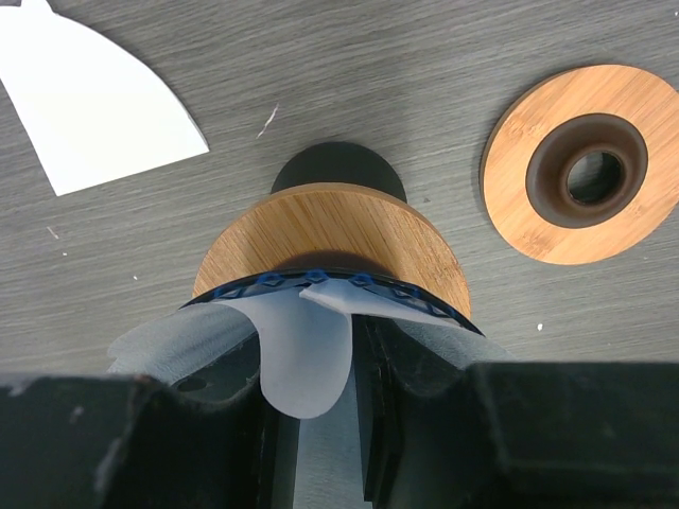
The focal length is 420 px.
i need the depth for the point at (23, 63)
approximately 25.9 cm
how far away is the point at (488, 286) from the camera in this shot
approximately 29.5 cm
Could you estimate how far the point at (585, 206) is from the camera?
approximately 24.8 cm
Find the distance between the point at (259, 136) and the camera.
approximately 26.7 cm
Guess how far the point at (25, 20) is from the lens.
approximately 25.0 cm
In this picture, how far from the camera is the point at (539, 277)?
approximately 28.9 cm
